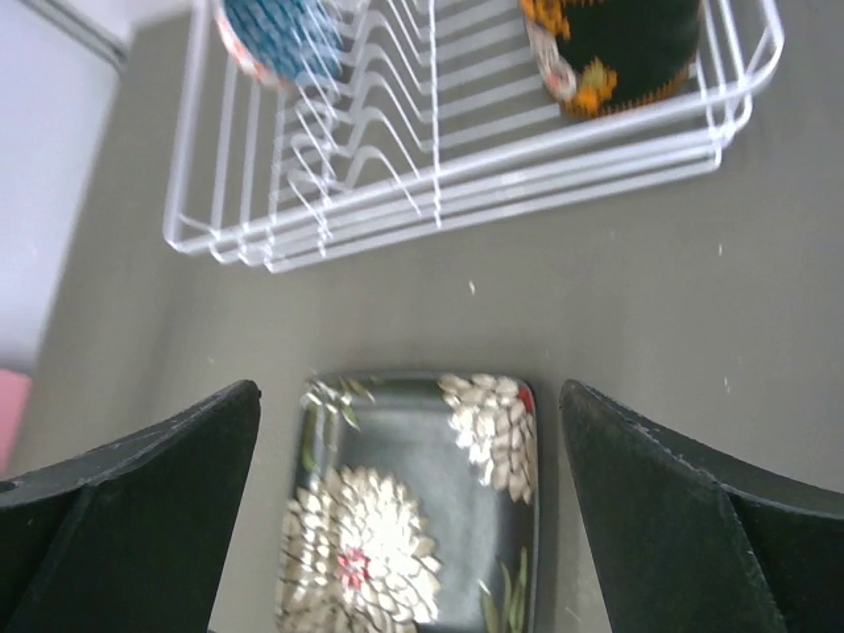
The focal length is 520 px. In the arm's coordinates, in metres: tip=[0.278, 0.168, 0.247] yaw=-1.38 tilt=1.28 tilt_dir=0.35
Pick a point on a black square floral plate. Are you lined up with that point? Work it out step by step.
Black square floral plate: at (412, 520)
Going straight down, the gripper lands at: (571, 461)
Offset right in the image ≈ -0.116 m
Offset up in the image ≈ -0.036 m
Image right, in the arm's axes = (cos(yaw), sin(yaw)) = (cos(-1.38), sin(-1.38)) = (0.190, -0.982)
Image up, in the arm's axes = (-sin(yaw), cos(yaw)) = (0.982, 0.190)
Move = offset right × image right + offset up × image up = -0.116 × (0.190, -0.982) + (-0.036) × (0.982, 0.190) = (-0.057, 0.107) m
New position = tip + move = (0.278, 0.168) + (-0.057, 0.107) = (0.221, 0.275) m
Distance to move = √((-0.057)² + 0.107²) = 0.121 m
Lined up (within 0.02 m)? 0.121 ≥ 0.02, so no
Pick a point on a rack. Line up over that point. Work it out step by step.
Rack: at (438, 132)
Going straight down, the gripper lands at: (571, 461)
Offset right in the image ≈ -0.078 m
Offset up in the image ≈ 0.274 m
Image right, in the arm's axes = (cos(yaw), sin(yaw)) = (cos(-1.38), sin(-1.38)) = (0.190, -0.982)
Image up, in the arm's axes = (-sin(yaw), cos(yaw)) = (0.982, 0.190)
Move = offset right × image right + offset up × image up = -0.078 × (0.190, -0.982) + 0.274 × (0.982, 0.190) = (0.254, 0.129) m
New position = tip + move = (0.278, 0.168) + (0.254, 0.129) = (0.532, 0.297) m
Distance to move = √(0.254² + 0.129²) = 0.285 m
Lined up to begin with (within 0.02 m)? 0.285 ≥ 0.02, so no
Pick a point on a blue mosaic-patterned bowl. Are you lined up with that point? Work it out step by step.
Blue mosaic-patterned bowl: at (282, 42)
Going straight down, the gripper lands at: (571, 461)
Offset right in the image ≈ -0.184 m
Offset up in the image ≈ 0.345 m
Image right, in the arm's axes = (cos(yaw), sin(yaw)) = (cos(-1.38), sin(-1.38)) = (0.190, -0.982)
Image up, in the arm's axes = (-sin(yaw), cos(yaw)) = (0.982, 0.190)
Move = offset right × image right + offset up × image up = -0.184 × (0.190, -0.982) + 0.345 × (0.982, 0.190) = (0.304, 0.246) m
New position = tip + move = (0.278, 0.168) + (0.304, 0.246) = (0.582, 0.414) m
Distance to move = √(0.304² + 0.246²) = 0.391 m
Lined up (within 0.02 m)? 0.391 ≥ 0.02, so no
